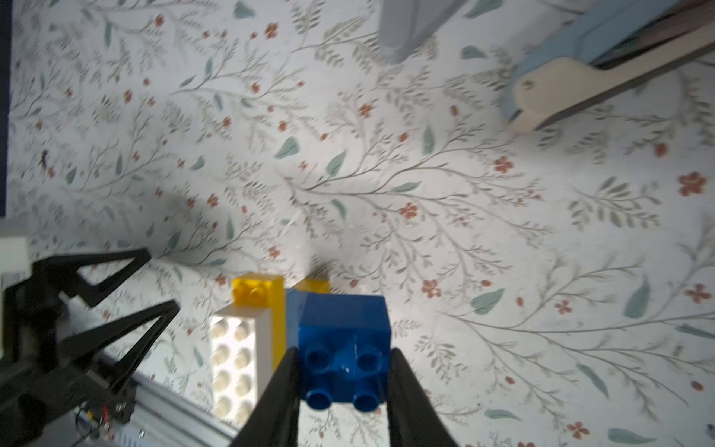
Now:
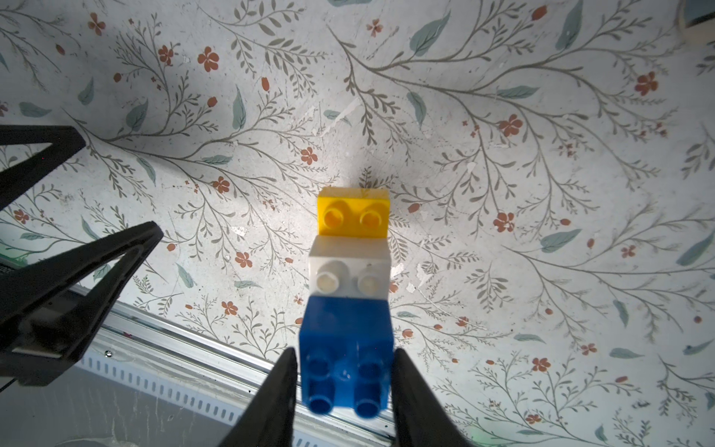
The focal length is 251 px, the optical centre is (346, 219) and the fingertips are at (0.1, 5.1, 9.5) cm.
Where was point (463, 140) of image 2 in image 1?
[377, 226]
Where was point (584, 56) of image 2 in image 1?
[445, 156]
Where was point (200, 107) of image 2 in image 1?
[208, 229]
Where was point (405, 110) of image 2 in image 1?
[332, 211]
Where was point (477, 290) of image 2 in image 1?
[429, 358]
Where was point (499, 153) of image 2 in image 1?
[407, 232]
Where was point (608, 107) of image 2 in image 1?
[480, 186]
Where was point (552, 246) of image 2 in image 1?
[484, 308]
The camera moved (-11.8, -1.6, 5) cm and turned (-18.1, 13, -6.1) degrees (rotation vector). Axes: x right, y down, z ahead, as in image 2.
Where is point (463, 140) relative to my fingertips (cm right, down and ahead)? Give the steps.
In image 1: (377, 226)
Lens distortion: small
With the camera's turn undone = (377, 226) rotated by (18.1, -13, 6.1) degrees = (323, 145)
Disparity in x = 323 - 463 = -140 px
Pixels from centre = 323 - 346 = -23 px
Depth = (focal length · move right - pixels from centre · move ahead) / disparity = (251 · (-11.8) - (-23) · 5) / (-140) = (-2961.8 - (-115)) / (-140) = -2846.8 / (-140) = 20.3 cm
Right of the camera ≈ 9.5 cm
Down from the camera ≈ -5.9 cm
Offset = (right, down, depth) - fingertips = (9.5, -5.9, 20.3) - (0.1, 5.1, 9.5) = (9.4, -11.0, 10.8) cm
Between the fingers? no
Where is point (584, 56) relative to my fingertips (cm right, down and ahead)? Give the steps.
In image 1: (445, 156)
Lens distortion: small
With the camera's turn undone = (445, 156) rotated by (18.1, -13, 6.1) degrees = (403, 78)
Disparity in x = 403 - 584 = -181 px
Pixels from centre = 403 - 346 = 57 px
Depth = (focal length · move right - pixels from centre · move ahead) / disparity = (251 · (-11.8) - 57 · 5) / (-181) = (-2961.8 - 285) / (-181) = -3246.8 / (-181) = 17.9 cm
Right of the camera ≈ 17.0 cm
Down from the camera ≈ -10.8 cm
Offset = (right, down, depth) - fingertips = (17.0, -10.8, 17.9) - (0.1, 5.1, 9.5) = (16.9, -15.9, 8.4) cm
Between the fingers? no
